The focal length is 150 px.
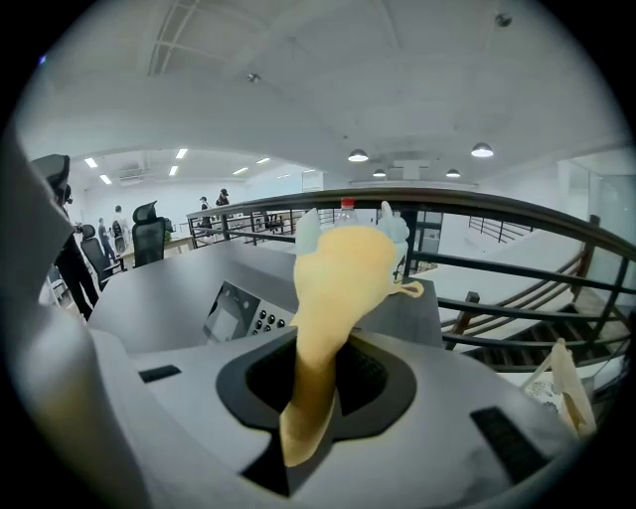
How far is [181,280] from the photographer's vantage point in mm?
426

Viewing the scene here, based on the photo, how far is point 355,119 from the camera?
10.411 ft

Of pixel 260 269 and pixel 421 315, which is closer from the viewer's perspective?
pixel 421 315

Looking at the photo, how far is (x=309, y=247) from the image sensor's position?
1.207ft

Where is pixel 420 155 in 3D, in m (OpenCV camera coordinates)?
(3.702, -3.519, 4.330)

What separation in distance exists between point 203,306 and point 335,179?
6.541m

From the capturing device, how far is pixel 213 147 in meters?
2.050

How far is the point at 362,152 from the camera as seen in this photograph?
322.0 centimetres

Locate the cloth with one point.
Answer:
(338,278)

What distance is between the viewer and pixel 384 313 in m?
0.285

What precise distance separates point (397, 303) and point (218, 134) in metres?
3.447

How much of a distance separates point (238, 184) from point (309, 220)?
786.0 centimetres

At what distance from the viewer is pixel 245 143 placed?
2482 millimetres

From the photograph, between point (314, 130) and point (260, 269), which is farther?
point (314, 130)

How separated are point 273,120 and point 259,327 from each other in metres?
3.944

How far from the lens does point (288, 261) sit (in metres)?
0.593

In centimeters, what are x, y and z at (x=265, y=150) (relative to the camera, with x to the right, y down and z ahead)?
(-122.0, -226.7, 289.1)

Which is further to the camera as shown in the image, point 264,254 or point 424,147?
point 424,147
